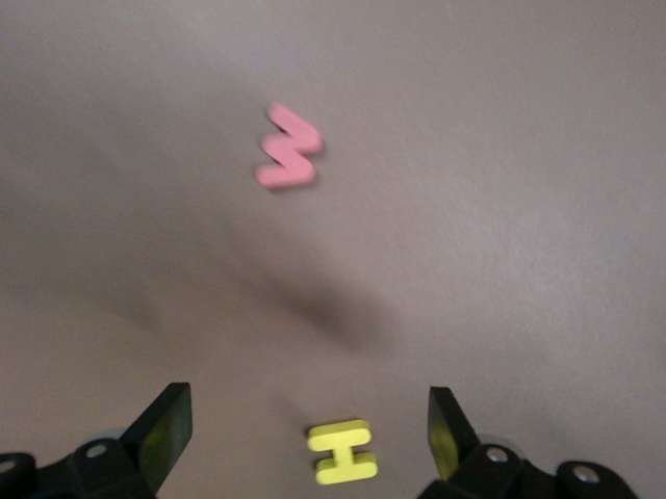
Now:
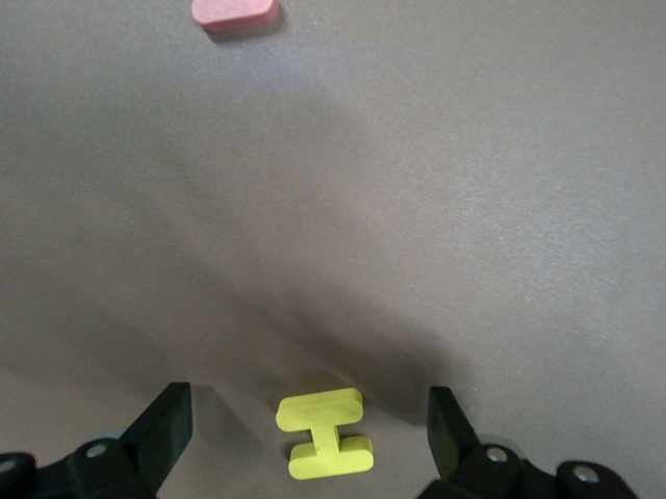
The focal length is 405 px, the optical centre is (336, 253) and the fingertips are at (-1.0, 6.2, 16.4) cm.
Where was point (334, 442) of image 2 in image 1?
[349, 457]
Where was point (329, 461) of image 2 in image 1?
[345, 470]
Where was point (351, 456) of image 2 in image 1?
[361, 467]
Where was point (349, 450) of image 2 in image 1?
[359, 463]
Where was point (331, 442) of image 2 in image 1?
[347, 457]
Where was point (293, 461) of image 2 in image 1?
[320, 471]
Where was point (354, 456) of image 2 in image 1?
[363, 467]
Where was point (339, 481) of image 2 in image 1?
[353, 485]
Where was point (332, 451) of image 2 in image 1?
[348, 464]
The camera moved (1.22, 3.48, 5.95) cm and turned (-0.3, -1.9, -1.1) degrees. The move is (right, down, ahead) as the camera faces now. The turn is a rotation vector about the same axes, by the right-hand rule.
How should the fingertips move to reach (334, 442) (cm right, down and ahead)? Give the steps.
Same point in image 1: (349, 457)
Lens distortion: small
With the camera's turn undone = (349, 457) rotated by (0.3, 1.9, 1.1) degrees = (359, 455)
Parallax in x = 359 − 334 = 25 px
Pixels from centre = 359 − 336 = 23 px
Depth = (focal length × move right − pixels from centre × move ahead) / parallax = (405 × 1.22 − 23 × 5.95) / 25 = (494.1 − 136.85) / 25 = 357.25 / 25 = 14.3 cm
Right of the camera = (x − centre x) × depth / focal length = (334 − 336) × 14.3 / 405 = -0.1 cm
Down from the camera = (y − centre y) × depth / focal length = (442 − 253) × 14.3 / 405 = 6.7 cm
Offset = (right, down, depth) − fingertips = (-0.1, 6.7, 14.3) − (-1.0, 6.2, 16.4) = (0.9, 0.5, -2.1) cm
Is that point where the fingertips would close? yes
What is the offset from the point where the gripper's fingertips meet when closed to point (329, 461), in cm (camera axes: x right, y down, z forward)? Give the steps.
Same point in image 1: (345, 470)
Lens distortion: small
With the camera's turn undone = (345, 470) rotated by (0.3, 1.9, 1.1) degrees = (354, 468)
Parallax in x = 354 − 329 = 25 px
Pixels from centre = 354 − 336 = 18 px
Depth = (focal length × move right − pixels from centre × move ahead) / parallax = (405 × 1.22 − 18 × 5.95) / 25 = (494.1 − 107.1) / 25 = 387 / 25 = 15.5 cm
Right of the camera = (x − centre x) × depth / focal length = (329 − 336) × 15.5 / 405 = -0.3 cm
Down from the camera = (y − centre y) × depth / focal length = (461 − 253) × 15.5 / 405 = 8.0 cm
Offset = (right, down, depth) − fingertips = (-0.3, 8.0, 15.5) − (-1.0, 6.2, 16.4) = (0.7, 1.8, -0.9) cm
Is that point where the fingertips would close? maybe
